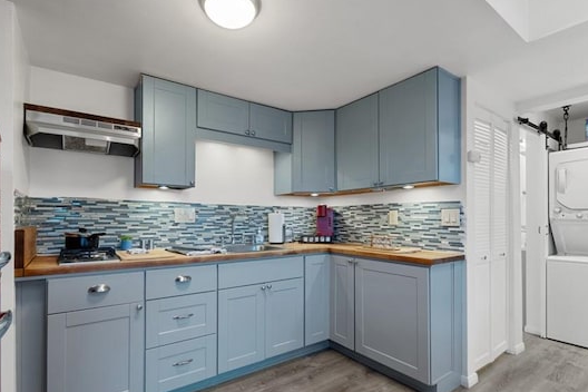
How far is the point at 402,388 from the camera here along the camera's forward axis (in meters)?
2.12

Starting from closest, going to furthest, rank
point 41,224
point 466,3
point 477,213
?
point 466,3
point 41,224
point 477,213

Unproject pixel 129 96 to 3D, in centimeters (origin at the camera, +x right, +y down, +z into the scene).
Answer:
(-131, -79, 245)

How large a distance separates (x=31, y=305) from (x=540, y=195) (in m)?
4.19

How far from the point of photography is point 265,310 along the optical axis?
2.29m

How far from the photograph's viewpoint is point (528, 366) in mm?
2490

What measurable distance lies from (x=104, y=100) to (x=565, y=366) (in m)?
4.19

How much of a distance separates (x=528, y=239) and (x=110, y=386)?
3.86 m

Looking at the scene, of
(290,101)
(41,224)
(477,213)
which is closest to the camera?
(41,224)

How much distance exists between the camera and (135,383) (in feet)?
5.62

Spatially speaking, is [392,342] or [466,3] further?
[392,342]

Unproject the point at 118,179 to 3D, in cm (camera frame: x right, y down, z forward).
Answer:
(-136, -12, 233)

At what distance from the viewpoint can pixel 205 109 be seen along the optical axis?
2.51 metres

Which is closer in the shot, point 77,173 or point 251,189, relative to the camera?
point 77,173

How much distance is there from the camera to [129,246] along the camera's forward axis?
2233 mm

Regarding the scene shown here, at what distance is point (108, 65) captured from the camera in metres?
2.10

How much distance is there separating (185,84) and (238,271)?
58.6 inches

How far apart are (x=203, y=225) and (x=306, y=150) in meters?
1.22

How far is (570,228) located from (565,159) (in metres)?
0.68

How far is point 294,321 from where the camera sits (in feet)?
8.05

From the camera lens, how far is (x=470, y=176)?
7.70 ft

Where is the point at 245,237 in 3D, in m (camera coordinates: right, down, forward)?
(-0.47, 0.40, 2.91)

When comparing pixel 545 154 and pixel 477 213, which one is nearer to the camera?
pixel 477 213
